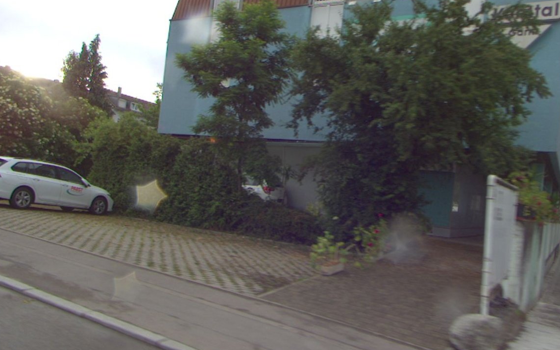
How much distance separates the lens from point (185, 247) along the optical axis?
34.0 ft

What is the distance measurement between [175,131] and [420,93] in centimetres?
1377

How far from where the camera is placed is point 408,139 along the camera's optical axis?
9.71 metres

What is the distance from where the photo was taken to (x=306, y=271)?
9.00 meters

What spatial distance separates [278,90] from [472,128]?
710 centimetres

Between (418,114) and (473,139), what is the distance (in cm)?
136

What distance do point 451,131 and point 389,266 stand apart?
2.85 meters

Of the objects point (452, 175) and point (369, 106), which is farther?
point (452, 175)

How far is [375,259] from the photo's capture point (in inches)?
378

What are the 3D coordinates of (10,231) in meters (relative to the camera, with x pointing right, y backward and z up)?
(-5.15, -9.34, -1.05)

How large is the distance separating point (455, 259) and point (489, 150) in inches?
98.9

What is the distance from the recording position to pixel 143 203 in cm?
1712

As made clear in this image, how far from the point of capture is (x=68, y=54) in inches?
1737

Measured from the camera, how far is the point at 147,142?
17.1 meters

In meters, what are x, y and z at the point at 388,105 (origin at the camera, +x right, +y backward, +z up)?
(2.15, -9.60, 1.34)

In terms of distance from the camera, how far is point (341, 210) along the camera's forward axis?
43.1ft

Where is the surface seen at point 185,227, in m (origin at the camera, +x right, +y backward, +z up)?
(-3.06, -15.73, -1.64)

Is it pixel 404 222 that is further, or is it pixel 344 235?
pixel 344 235

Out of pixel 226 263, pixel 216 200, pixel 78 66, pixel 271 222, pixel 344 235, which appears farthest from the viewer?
pixel 78 66

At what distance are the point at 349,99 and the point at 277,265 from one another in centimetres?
369

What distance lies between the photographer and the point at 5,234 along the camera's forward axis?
29.5ft

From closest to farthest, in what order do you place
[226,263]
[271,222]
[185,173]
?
[226,263] → [271,222] → [185,173]

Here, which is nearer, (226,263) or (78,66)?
(226,263)
